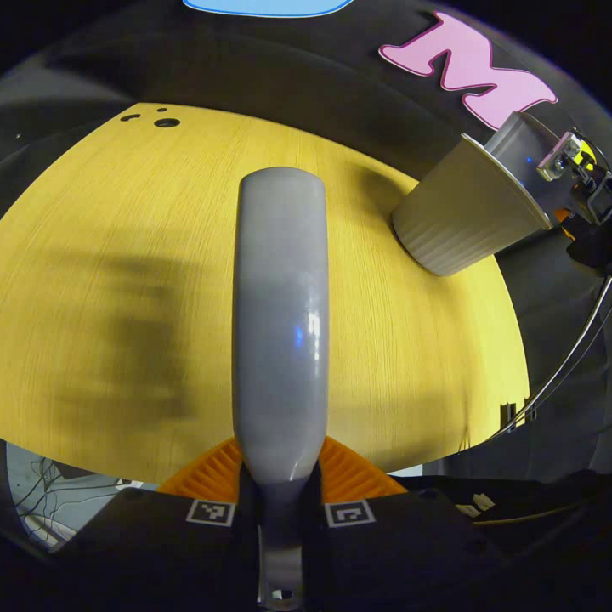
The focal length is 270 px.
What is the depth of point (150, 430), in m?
0.176
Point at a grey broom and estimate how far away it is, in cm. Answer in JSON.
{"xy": [280, 323], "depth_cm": 10.1}
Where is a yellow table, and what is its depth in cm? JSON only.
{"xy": [80, 254], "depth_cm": 20.3}
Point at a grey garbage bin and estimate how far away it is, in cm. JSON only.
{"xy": [466, 218], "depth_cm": 30.2}
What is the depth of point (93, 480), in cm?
62.3
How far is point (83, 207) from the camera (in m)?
0.221
